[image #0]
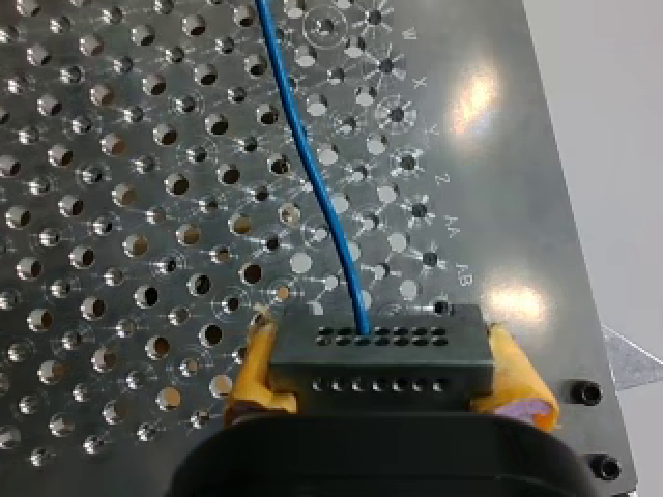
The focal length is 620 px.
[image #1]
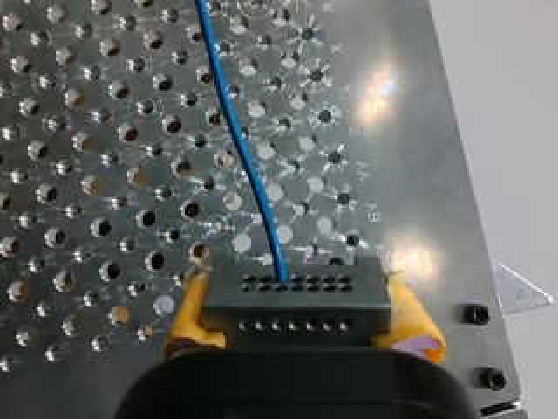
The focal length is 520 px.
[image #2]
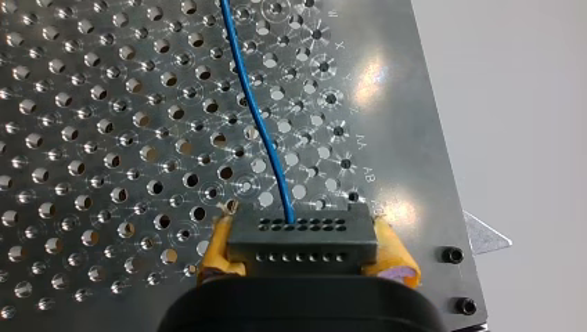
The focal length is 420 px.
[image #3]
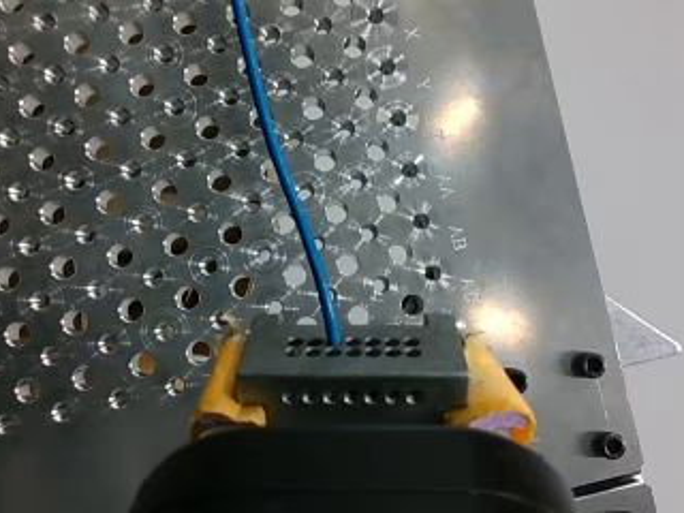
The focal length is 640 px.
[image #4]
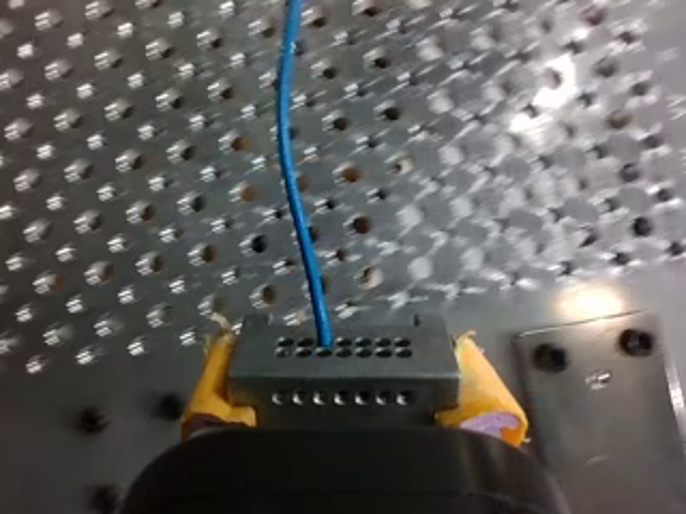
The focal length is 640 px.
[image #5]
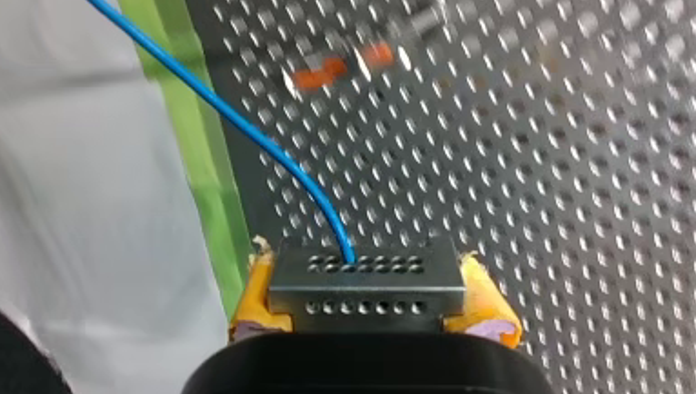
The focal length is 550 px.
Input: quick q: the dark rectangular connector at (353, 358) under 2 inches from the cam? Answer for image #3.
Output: no
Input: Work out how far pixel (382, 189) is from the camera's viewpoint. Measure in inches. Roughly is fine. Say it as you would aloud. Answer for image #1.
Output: ten inches
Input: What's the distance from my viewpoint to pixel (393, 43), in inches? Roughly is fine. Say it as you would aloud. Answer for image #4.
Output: ten inches
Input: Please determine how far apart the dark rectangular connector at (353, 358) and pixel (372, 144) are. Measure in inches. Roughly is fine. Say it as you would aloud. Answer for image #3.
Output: six inches
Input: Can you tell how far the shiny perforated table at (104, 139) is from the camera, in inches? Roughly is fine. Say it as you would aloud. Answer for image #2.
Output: nine inches
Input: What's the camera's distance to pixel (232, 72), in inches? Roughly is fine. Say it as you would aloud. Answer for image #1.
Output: ten inches
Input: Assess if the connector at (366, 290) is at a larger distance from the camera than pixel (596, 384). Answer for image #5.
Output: no
